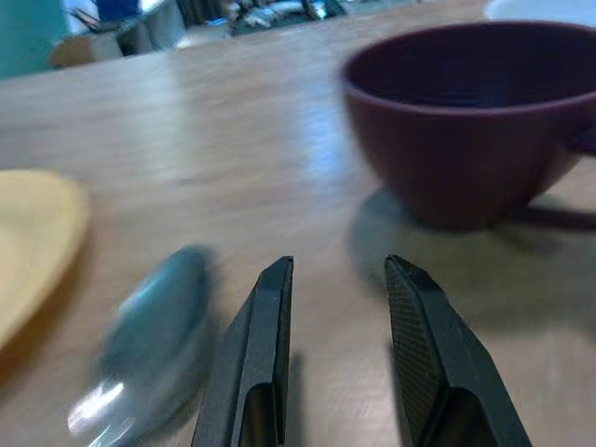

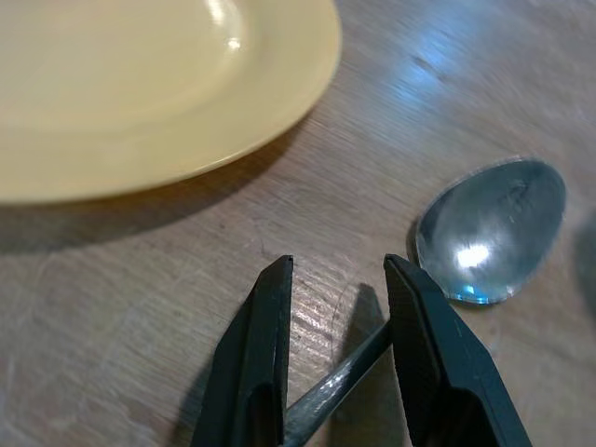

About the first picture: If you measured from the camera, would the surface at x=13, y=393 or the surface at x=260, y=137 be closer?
surface at x=13, y=393
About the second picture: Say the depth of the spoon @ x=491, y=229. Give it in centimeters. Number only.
11.9
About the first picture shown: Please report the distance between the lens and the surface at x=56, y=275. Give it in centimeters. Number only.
13.8
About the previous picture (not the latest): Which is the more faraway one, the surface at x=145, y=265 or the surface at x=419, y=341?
surface at x=145, y=265
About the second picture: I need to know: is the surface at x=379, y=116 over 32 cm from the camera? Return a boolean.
false
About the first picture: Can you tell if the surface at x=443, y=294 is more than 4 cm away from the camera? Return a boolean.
true
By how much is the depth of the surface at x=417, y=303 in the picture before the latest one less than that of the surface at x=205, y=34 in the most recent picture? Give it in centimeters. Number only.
6.0
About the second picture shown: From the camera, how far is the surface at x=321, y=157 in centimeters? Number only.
13.0
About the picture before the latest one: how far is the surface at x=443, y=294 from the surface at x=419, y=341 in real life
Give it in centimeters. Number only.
1.2
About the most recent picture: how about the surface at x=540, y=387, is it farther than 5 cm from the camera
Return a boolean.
true
